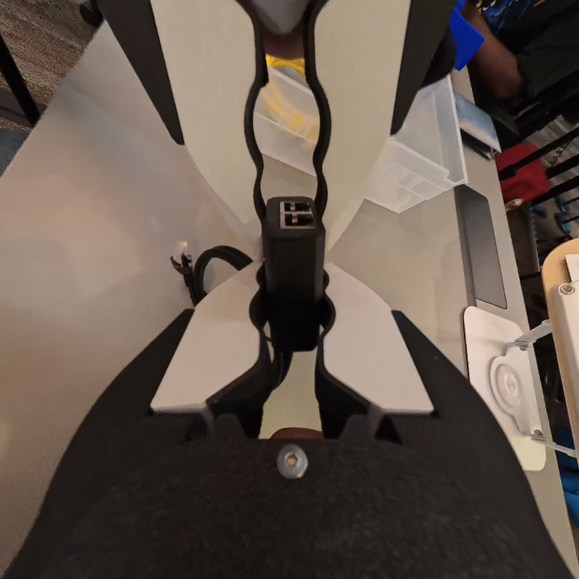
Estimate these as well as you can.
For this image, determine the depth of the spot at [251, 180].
~9.2 centimeters
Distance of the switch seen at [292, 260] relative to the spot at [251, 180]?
~3.4 centimeters
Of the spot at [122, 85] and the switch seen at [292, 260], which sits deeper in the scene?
the spot at [122, 85]
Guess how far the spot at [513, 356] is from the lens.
~42.2 centimeters
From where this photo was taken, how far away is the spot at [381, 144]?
~8.8 centimeters
